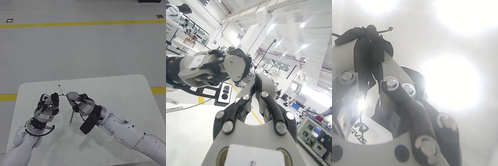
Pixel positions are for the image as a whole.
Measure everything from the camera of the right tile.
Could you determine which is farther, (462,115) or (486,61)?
(462,115)

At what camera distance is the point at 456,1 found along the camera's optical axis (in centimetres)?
536.4

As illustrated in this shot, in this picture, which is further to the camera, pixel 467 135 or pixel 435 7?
pixel 467 135

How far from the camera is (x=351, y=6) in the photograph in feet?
21.32

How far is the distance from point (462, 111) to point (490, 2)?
12.587 ft

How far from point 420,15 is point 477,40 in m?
2.13

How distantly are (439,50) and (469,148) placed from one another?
3.70 metres

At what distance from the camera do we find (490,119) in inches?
254.96

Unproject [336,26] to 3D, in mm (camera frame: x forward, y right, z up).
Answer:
(7124, -4169, 2961)

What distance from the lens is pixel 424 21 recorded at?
583.3 cm

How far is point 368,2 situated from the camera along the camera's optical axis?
6.18 m

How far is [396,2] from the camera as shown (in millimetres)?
5858

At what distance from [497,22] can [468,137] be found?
414.0 centimetres

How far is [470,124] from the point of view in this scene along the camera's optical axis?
22.071 feet

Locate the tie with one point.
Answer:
(384, 31)

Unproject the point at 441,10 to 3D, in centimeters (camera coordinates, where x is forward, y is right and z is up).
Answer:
(557.3, 95.0, 263.8)

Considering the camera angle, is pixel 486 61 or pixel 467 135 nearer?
pixel 486 61

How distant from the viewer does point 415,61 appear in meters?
6.44
